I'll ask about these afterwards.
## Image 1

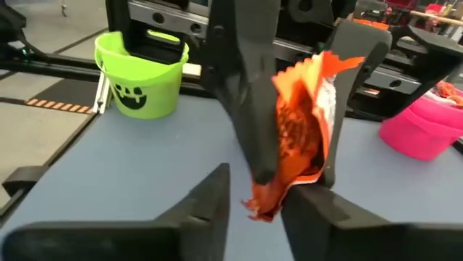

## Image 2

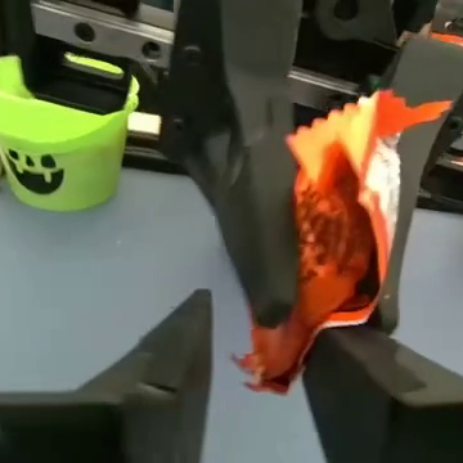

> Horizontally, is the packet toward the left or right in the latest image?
Right
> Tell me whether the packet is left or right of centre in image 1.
Right
